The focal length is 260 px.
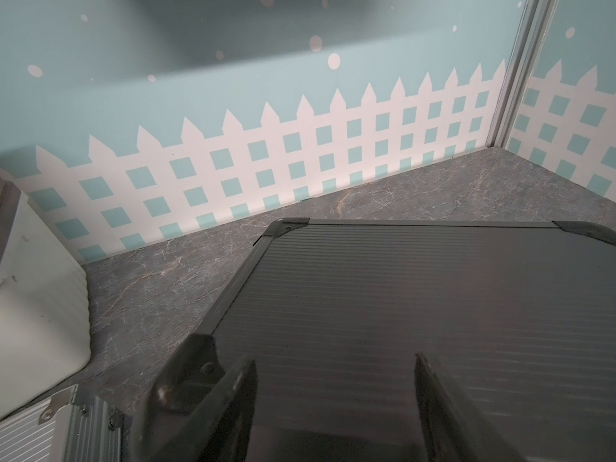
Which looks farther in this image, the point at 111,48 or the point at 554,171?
the point at 554,171

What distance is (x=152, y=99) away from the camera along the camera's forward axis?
0.371 metres

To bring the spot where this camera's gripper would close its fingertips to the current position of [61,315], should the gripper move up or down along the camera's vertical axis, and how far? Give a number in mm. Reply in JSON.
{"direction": "down", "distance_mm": 30}

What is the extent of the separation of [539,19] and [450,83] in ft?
0.595

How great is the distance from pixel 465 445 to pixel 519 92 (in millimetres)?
693

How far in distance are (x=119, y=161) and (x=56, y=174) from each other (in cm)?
7.6

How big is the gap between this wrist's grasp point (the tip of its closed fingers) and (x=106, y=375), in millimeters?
309

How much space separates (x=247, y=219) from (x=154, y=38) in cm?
25.5

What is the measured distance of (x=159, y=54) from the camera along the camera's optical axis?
1.140ft

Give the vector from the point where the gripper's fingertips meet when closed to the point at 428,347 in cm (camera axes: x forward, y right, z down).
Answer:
(6.0, 6.5, 2.0)

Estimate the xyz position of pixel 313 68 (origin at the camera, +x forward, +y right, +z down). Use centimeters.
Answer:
(40.5, 1.0, -24.1)

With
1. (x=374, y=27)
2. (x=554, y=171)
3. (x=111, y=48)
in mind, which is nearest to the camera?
(x=111, y=48)

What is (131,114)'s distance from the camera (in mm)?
375

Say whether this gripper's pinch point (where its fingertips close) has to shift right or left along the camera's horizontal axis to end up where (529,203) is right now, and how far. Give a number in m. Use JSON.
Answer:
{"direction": "right", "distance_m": 0.364}

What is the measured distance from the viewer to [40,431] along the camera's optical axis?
0.672 ft

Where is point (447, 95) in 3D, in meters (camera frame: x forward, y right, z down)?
(0.495, 0.287, -0.260)

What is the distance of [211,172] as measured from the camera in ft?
1.471

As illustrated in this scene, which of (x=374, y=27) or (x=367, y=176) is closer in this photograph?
(x=374, y=27)

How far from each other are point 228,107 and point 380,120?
0.901ft

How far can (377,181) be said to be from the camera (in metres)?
0.498

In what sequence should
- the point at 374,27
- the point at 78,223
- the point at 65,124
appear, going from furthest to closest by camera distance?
the point at 78,223 > the point at 374,27 > the point at 65,124

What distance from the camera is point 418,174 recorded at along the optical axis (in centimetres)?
50.0

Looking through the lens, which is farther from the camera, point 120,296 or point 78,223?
point 78,223

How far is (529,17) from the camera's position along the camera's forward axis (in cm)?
43.5

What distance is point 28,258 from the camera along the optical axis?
0.276m

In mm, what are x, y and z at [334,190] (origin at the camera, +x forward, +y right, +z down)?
(541, 59, -80)

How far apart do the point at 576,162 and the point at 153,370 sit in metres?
0.747
